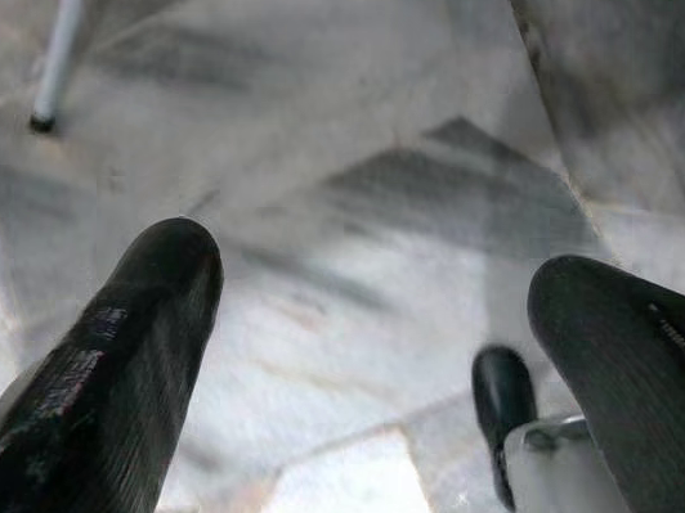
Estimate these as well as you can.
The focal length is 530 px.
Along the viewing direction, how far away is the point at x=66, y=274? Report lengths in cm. Roughly 73.2 cm.
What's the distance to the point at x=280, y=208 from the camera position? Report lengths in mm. The depth is 678 mm.
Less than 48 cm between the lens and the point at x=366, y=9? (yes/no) no
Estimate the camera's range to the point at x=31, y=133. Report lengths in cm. It's about 74.6 cm away.
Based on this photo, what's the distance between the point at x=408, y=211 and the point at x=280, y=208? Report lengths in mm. About 166 mm apart.
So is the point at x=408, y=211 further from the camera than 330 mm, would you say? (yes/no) yes
